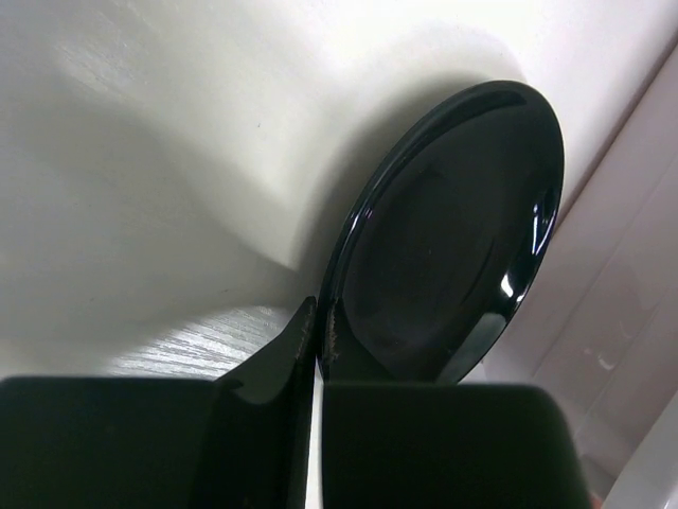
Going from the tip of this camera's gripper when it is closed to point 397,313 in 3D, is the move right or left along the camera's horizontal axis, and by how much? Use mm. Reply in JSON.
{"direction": "right", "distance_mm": 32}

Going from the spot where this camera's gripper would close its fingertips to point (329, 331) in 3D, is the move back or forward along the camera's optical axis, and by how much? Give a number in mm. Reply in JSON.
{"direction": "back", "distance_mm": 39}

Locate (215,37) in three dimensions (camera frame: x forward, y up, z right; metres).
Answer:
(0.100, 0.053, -0.030)

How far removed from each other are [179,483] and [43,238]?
8.9cm

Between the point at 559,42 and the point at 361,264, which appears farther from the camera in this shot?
the point at 559,42

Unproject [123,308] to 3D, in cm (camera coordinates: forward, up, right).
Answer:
(11.3, -1.4, -5.9)

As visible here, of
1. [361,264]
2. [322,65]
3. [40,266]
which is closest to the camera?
[40,266]

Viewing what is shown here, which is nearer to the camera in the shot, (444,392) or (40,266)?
(444,392)

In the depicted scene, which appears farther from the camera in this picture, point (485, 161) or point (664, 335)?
point (664, 335)

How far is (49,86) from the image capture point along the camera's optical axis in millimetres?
85

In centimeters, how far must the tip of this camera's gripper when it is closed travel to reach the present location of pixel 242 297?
2.9

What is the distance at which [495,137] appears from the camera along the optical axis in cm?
16.1

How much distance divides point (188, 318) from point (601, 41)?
227 mm

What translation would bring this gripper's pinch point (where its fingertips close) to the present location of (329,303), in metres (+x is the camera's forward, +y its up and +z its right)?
(-0.014, 0.002, 0.003)

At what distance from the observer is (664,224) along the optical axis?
8.26 inches

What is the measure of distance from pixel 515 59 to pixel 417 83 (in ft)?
0.18

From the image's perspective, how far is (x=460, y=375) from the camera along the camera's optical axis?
22.1 centimetres

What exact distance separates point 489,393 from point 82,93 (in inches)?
3.89

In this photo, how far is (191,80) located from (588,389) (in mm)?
220

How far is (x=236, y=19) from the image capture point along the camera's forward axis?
0.10 metres

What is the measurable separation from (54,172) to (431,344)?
17.1 cm

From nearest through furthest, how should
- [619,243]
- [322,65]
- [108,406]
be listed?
1. [108,406]
2. [322,65]
3. [619,243]

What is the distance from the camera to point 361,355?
0.09m

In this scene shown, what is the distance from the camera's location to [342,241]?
13.6cm

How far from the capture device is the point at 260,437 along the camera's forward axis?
0.164 feet

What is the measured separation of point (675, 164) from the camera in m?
0.22

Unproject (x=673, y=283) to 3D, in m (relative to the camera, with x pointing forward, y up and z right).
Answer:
(0.197, -0.012, 0.160)
